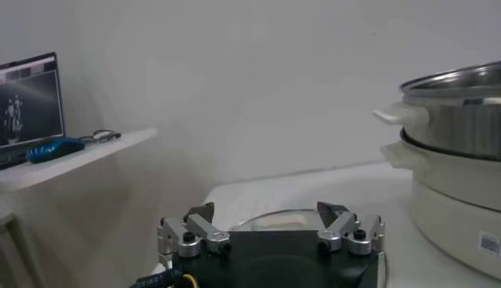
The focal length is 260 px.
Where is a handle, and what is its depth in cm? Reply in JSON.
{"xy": [408, 115], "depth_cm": 30.9}
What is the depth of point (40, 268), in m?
0.974
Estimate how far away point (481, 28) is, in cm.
57.4
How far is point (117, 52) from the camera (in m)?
0.724
